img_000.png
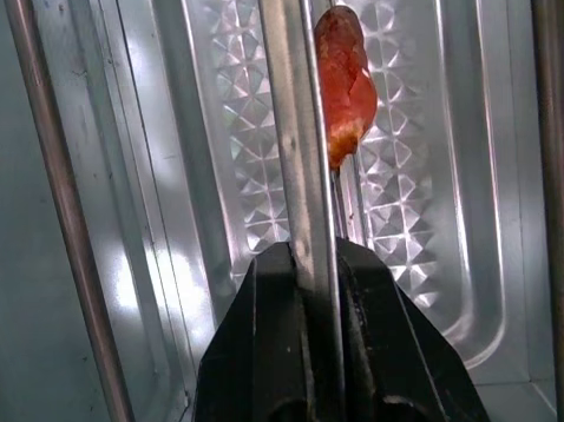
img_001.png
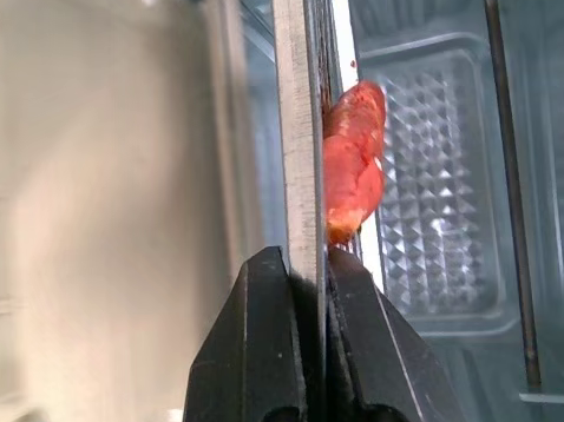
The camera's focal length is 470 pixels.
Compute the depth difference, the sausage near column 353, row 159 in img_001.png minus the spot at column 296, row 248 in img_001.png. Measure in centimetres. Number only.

2.8

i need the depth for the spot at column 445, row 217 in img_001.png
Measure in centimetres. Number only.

46.7

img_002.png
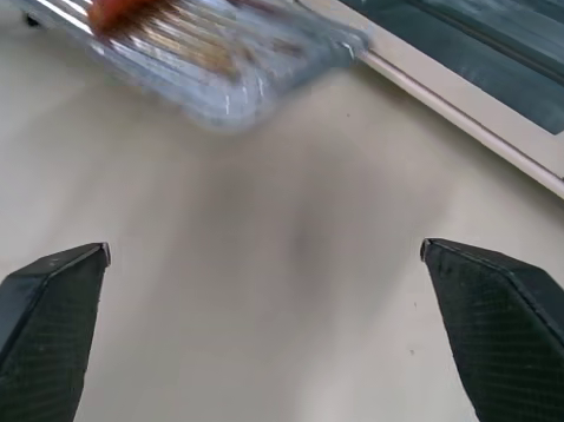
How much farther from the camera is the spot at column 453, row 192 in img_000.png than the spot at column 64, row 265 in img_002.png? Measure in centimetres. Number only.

16.8

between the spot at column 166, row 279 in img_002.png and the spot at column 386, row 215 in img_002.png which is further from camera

spot at column 386, row 215 in img_002.png

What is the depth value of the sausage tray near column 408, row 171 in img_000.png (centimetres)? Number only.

24.5

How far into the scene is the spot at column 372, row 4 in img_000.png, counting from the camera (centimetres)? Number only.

23.1

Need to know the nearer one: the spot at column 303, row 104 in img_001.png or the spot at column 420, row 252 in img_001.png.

spot at column 303, row 104 in img_001.png

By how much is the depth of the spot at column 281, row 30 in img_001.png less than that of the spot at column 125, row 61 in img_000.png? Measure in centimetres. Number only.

16.5

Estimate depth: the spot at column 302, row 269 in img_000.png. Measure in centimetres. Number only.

7.2

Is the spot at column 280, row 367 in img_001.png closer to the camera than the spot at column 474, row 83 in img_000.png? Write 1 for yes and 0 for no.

1

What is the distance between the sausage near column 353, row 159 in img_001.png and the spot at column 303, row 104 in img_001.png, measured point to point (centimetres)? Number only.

2.9

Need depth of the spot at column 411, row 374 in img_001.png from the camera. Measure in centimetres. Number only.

6.2

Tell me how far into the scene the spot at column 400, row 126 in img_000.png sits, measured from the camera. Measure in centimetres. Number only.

24.2

